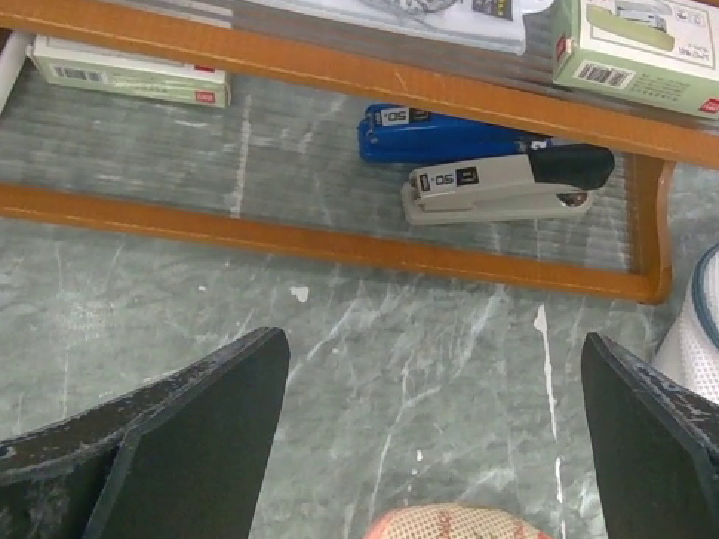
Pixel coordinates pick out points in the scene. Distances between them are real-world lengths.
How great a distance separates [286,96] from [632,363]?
42.3 cm

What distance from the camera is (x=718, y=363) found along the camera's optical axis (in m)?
0.37

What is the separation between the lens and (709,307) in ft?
1.25

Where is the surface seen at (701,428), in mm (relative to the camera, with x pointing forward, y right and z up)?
(83, 48, -22)

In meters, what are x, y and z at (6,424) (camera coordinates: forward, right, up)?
(0.400, -0.199, -0.089)

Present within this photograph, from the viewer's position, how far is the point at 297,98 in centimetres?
49.6

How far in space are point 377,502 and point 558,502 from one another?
0.415ft

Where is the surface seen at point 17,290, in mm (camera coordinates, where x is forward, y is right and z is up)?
(425, -206, -13)

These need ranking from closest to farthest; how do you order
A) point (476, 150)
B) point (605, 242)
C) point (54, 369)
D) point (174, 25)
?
point (174, 25) → point (54, 369) → point (476, 150) → point (605, 242)

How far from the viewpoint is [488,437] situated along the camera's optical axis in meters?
0.43

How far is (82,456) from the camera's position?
0.258ft

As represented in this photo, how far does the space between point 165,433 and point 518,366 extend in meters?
0.39

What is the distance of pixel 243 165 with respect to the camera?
473 millimetres

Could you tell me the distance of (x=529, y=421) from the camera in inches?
17.47

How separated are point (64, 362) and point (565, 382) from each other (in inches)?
13.04

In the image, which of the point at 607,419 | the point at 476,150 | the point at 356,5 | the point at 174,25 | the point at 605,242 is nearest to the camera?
the point at 607,419

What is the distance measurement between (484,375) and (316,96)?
0.803 feet

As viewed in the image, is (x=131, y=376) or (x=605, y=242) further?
(x=605, y=242)

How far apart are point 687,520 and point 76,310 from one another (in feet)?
1.34

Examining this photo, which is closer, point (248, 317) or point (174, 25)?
point (174, 25)

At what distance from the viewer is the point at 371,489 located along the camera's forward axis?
16.31 inches

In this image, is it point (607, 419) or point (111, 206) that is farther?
point (111, 206)

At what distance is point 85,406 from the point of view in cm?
40.8
